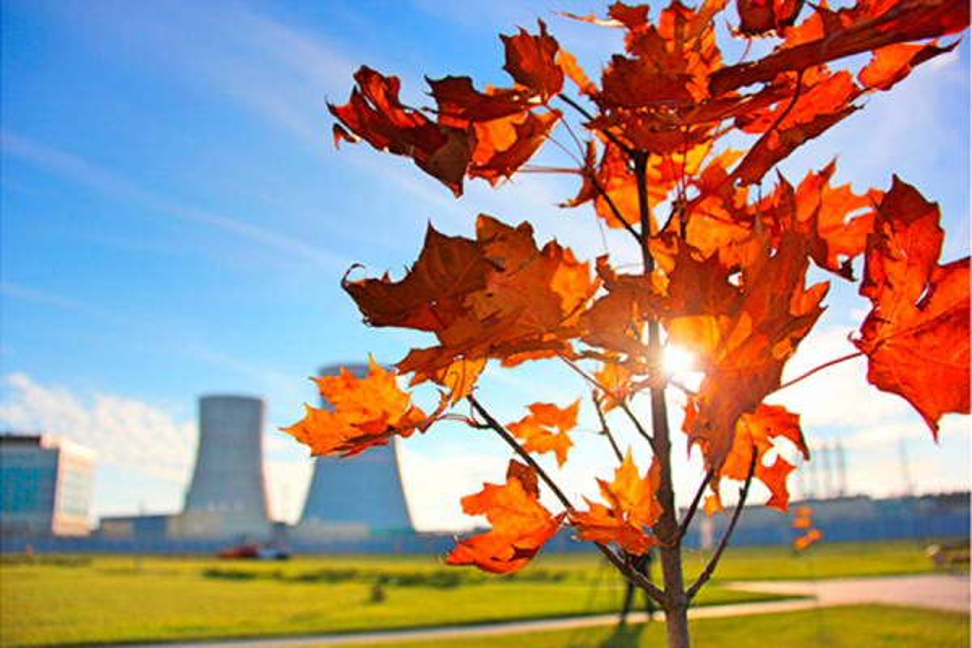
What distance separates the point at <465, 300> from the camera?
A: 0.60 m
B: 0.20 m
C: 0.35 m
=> A: 0.60 m
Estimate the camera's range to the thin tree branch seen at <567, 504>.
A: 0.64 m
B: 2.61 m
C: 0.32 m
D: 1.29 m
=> A: 0.64 m
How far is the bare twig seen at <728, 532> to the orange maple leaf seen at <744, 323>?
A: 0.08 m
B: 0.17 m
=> B: 0.17 m
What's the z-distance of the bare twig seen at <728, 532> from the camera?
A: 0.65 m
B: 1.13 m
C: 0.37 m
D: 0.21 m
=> A: 0.65 m
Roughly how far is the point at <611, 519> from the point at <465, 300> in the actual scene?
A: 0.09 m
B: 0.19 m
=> B: 0.19 m
